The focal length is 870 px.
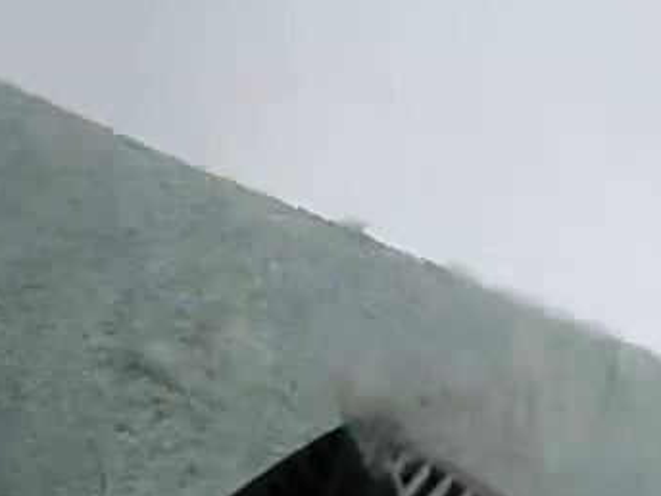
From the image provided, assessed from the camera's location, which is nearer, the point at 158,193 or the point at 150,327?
the point at 150,327

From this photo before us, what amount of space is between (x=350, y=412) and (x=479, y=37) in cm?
19.1

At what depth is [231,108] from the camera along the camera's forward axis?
0.45 metres

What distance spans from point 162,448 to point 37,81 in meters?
0.25

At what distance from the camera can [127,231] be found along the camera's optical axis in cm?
38.3

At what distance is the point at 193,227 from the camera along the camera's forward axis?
1.329 feet

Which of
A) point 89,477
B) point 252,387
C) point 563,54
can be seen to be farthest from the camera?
point 563,54

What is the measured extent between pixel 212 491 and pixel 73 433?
0.152 feet

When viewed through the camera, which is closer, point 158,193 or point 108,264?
point 108,264

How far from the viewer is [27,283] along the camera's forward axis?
1.084 feet

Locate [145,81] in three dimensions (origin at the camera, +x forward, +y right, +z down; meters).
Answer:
(0.454, -0.092, -0.082)

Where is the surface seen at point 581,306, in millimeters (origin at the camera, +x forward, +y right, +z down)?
(458, 136, 31)

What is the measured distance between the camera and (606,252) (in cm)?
44.2

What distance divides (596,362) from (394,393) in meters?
0.14

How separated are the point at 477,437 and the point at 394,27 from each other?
19.7 cm

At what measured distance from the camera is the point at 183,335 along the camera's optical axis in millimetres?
335

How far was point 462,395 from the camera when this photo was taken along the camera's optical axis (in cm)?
36.6

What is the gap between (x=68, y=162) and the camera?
0.41m

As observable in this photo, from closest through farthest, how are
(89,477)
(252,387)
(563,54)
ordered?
(89,477) → (252,387) → (563,54)

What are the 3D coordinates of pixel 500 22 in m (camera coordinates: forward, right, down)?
(0.405, 0.079, -0.104)

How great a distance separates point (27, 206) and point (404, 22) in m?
0.19

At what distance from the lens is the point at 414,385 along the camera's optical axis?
0.36m

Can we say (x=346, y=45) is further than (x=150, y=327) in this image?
Yes
